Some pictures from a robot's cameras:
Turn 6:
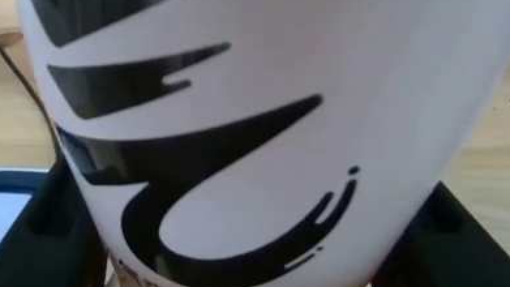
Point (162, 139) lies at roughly 2.3 inches from the camera.
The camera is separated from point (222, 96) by 2.2 inches.
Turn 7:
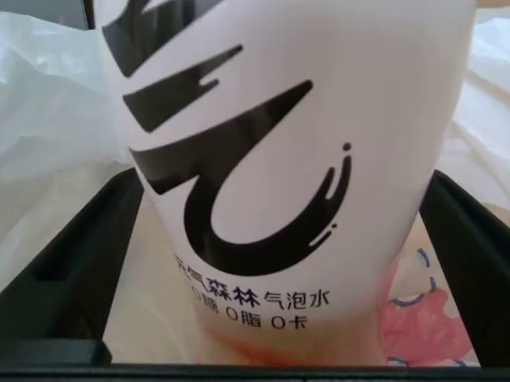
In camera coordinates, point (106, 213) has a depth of 3.7 inches.
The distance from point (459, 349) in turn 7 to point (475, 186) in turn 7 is 2.9 inches.
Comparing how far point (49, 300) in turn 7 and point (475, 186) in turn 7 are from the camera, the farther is point (475, 186) in turn 7.
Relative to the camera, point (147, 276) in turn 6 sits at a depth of 3.1 inches.
